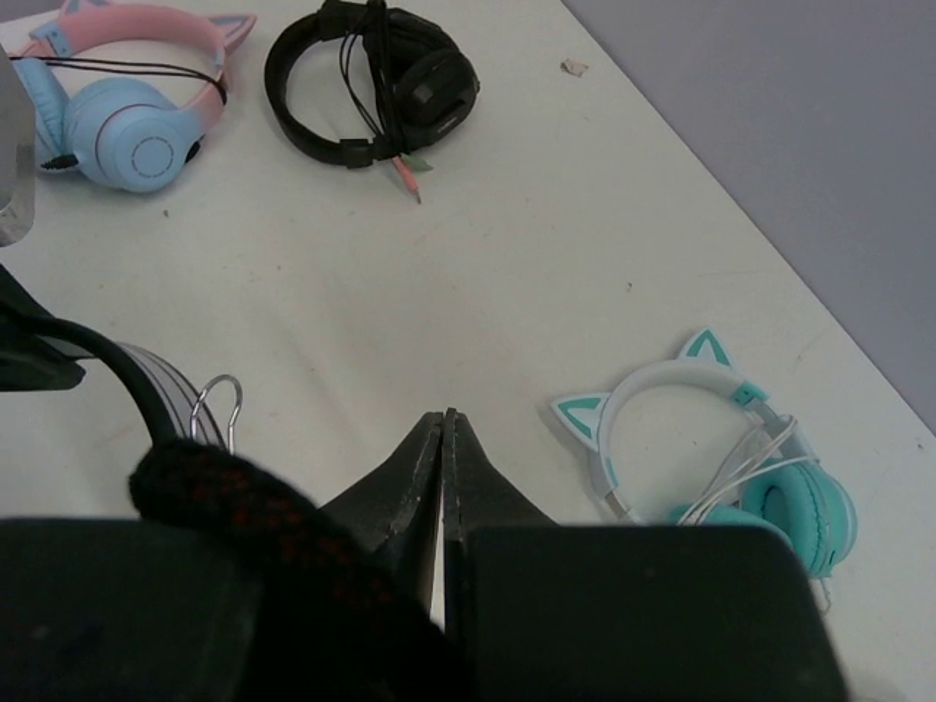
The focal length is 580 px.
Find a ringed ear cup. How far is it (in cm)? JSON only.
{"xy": [47, 94], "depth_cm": 41.3}
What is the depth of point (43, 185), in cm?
46.8
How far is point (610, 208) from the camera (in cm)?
55.9
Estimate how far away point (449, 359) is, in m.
0.475
